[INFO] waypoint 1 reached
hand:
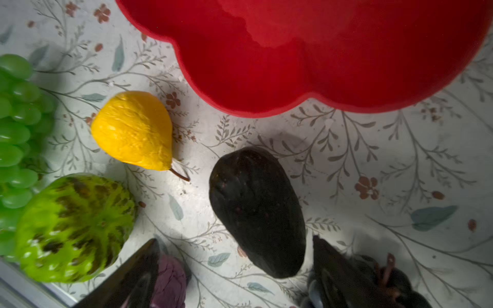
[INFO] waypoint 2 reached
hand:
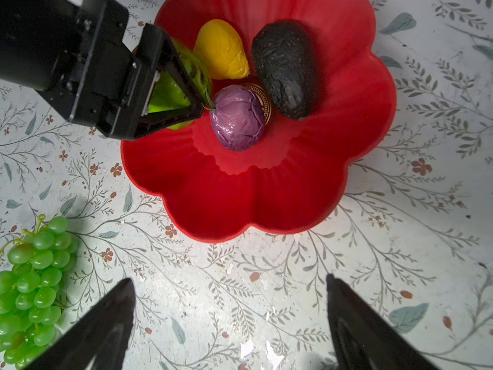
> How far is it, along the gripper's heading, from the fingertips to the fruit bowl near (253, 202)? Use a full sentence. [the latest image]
Along the tool axis, the fruit bowl near (253, 202) sits beyond the tool tip by 0.109 metres.
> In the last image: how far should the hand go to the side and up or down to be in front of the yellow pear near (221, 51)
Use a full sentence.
The in-plane displacement between the gripper axis and the yellow pear near (221, 51) amounts to 0.008 metres left and 0.077 metres up.
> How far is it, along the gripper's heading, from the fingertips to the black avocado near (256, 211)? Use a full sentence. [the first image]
The fingertips would draw even with the black avocado near (256, 211) after a forward move of 0.014 metres.
